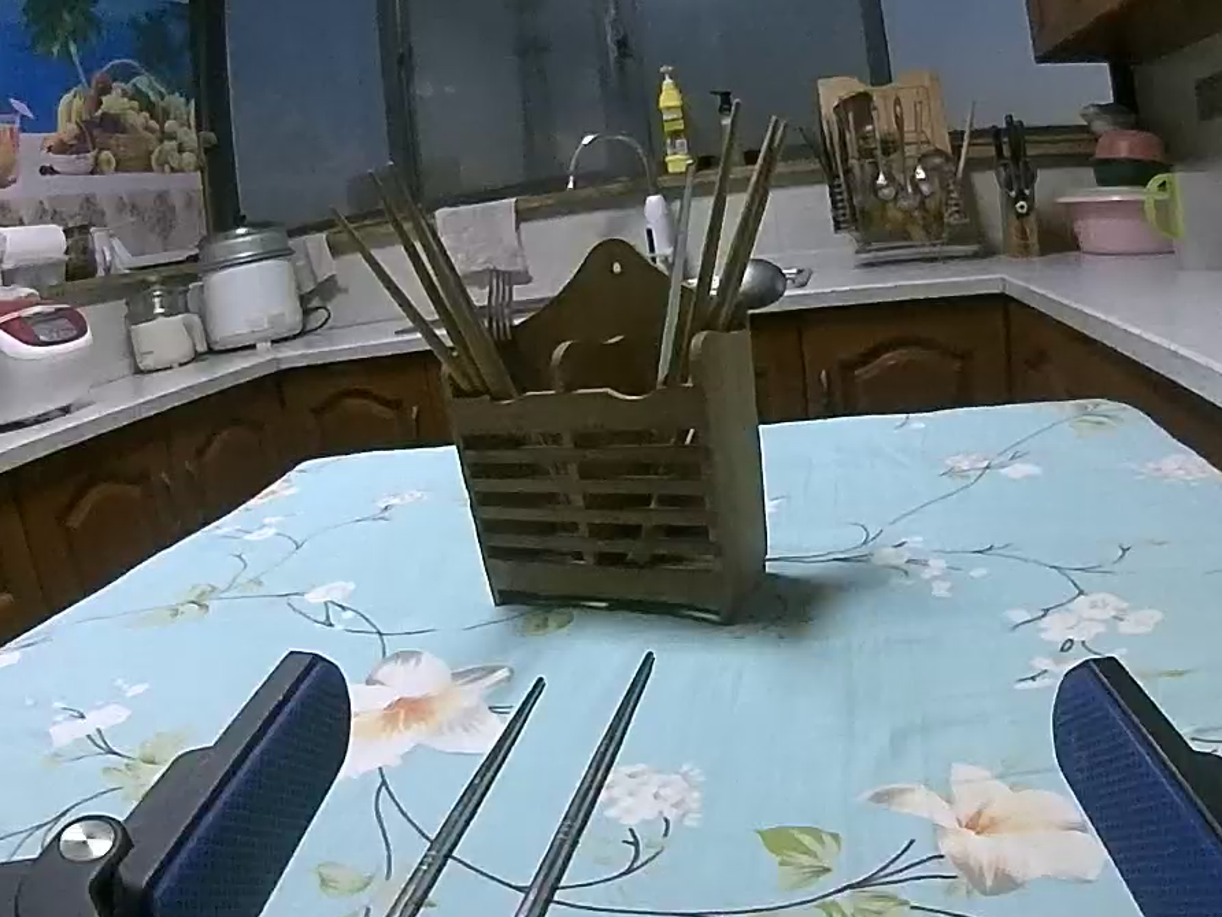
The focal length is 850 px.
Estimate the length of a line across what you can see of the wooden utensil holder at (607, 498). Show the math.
Physical span ≈ 15.5 cm
Edges: (476, 526), (760, 467)
Span in the image = √((760 − 476)² + (526 − 467)²) = 290 px
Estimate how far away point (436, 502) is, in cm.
64.0
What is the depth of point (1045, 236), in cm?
173.4
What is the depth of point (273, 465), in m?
1.568
